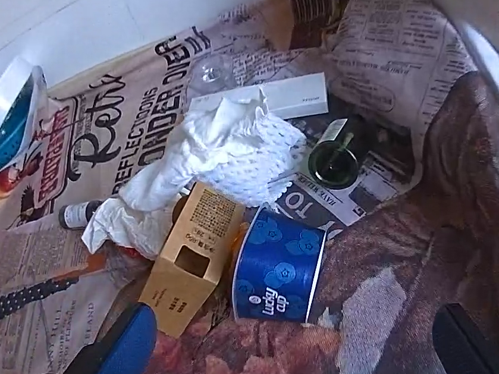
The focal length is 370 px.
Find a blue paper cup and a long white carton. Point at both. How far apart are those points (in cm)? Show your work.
Blue paper cup: at (279, 272), depth ≈ 19.8 cm
Long white carton: at (285, 100), depth ≈ 35.8 cm
Offset across the image ≈ 14.5 cm
Depth offset = 35.8 − 19.8 = 16.0 cm
Total distance = √(offset across the image² + depth offset²) = √(14.5² + 16.0²) = 21.6 cm
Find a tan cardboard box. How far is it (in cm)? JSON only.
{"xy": [190, 257], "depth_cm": 21.5}
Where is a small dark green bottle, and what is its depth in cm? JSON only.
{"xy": [332, 162], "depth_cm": 26.8}
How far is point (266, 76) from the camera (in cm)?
41.9
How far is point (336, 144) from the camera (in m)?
0.259
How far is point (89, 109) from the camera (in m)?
0.522
